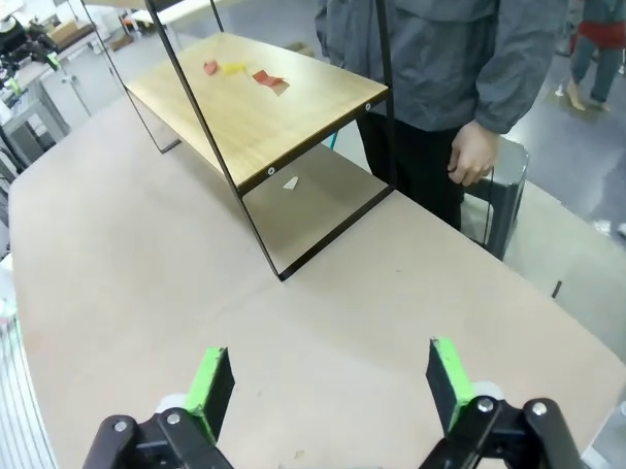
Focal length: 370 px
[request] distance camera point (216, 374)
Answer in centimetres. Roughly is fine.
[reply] Approximately 12 centimetres
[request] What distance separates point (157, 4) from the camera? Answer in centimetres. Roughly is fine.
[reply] Approximately 19 centimetres
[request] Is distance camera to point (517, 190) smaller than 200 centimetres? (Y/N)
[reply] Y
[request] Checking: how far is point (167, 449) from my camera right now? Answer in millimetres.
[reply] Approximately 86 millimetres
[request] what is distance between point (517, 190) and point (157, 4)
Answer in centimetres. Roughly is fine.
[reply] Approximately 113 centimetres
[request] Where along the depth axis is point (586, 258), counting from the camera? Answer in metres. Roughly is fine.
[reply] Approximately 1.18 metres
